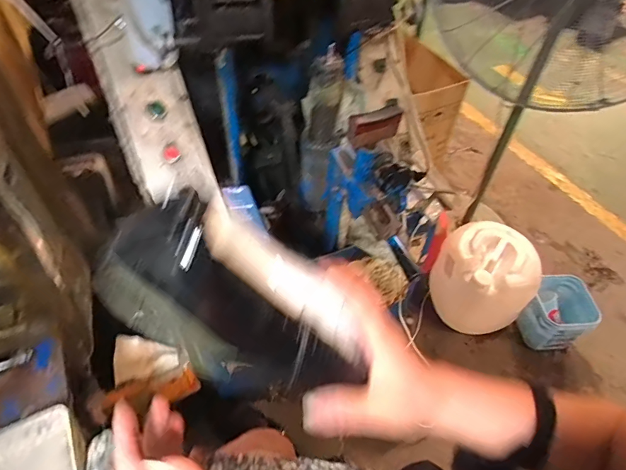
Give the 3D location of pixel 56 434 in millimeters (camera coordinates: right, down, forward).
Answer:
(-314, 247, 557)

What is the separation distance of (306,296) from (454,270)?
3.891ft

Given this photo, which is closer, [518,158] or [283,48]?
[283,48]

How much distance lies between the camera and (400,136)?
101.2 centimetres

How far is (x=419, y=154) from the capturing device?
0.973 metres

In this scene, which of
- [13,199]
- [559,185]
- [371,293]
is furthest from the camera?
[559,185]

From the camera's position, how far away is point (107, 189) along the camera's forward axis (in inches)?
63.75

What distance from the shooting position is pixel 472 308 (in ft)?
4.571

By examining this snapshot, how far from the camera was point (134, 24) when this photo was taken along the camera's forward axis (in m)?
0.785

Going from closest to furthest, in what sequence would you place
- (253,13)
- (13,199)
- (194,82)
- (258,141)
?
(13,199) → (253,13) → (194,82) → (258,141)

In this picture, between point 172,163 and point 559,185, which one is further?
point 559,185

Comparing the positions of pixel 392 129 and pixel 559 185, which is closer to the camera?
pixel 392 129

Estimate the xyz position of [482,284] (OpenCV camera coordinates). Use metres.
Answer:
(0.544, 0.158, 1.319)

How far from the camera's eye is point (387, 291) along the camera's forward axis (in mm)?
1215

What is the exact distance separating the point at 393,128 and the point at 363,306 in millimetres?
369

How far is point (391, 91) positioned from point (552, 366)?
1.167 meters

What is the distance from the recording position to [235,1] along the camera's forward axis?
0.665 m

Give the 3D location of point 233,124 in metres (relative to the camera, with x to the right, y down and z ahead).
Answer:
(-0.159, -0.223, 0.875)

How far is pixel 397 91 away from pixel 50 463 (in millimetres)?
915

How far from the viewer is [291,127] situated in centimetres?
103.4

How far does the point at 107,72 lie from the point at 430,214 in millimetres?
748

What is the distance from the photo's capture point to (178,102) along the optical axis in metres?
0.875

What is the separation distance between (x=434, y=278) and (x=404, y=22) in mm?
903
